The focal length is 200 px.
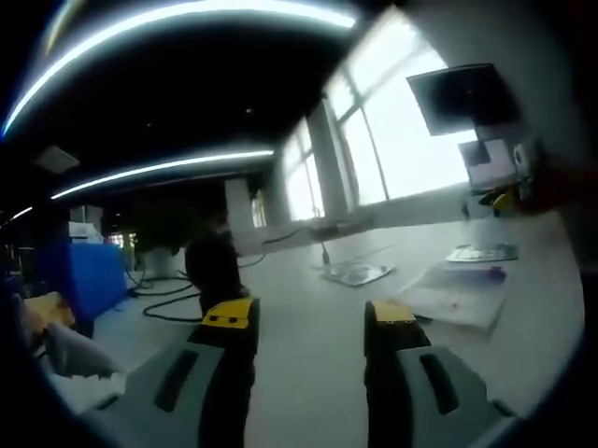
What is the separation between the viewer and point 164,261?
2.035 feet

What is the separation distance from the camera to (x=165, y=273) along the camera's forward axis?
0.622 metres

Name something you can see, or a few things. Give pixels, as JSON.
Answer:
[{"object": "dark monitor", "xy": [464, 96]}, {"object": "broad white counter", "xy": [308, 373]}, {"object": "silvery sheet packet", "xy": [357, 273]}, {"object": "blue bin", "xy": [86, 278]}]

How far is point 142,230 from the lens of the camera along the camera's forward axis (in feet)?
1.670

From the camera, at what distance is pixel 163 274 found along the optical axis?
0.623 meters
